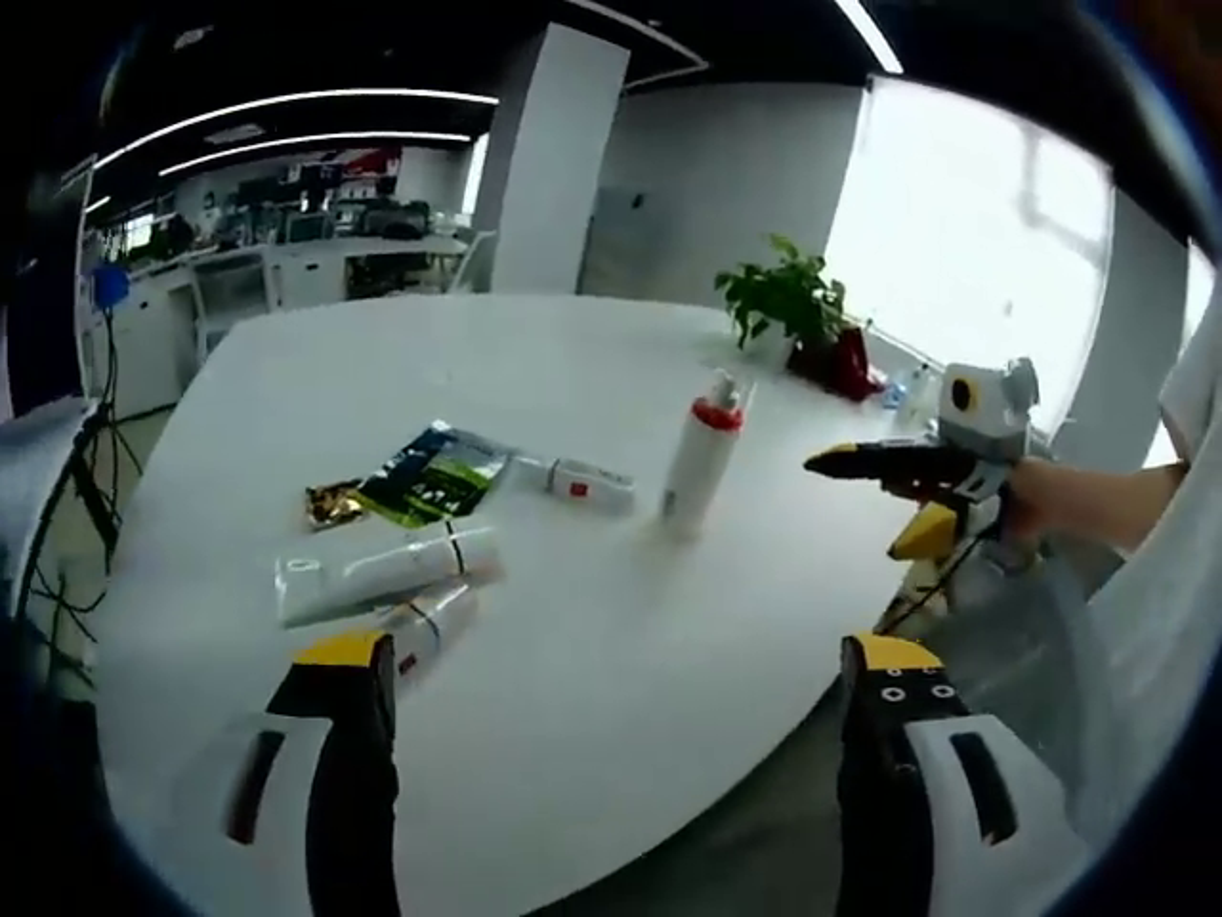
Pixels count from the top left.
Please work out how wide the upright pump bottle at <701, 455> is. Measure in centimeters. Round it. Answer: 5 centimetres
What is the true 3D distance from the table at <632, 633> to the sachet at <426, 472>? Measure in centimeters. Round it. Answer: 25 centimetres
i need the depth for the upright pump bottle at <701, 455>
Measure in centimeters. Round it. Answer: 34 centimetres
